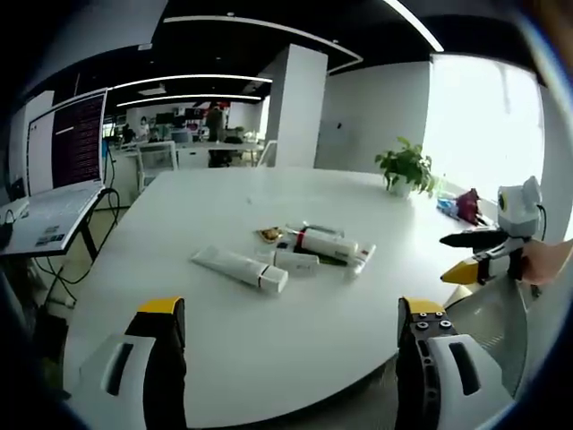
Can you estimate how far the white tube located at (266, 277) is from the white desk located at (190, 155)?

~232.8 centimeters

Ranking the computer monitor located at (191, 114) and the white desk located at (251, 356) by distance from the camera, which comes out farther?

the computer monitor

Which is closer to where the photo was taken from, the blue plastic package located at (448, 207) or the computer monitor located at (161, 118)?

the blue plastic package

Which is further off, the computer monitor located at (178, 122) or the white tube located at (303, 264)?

the computer monitor

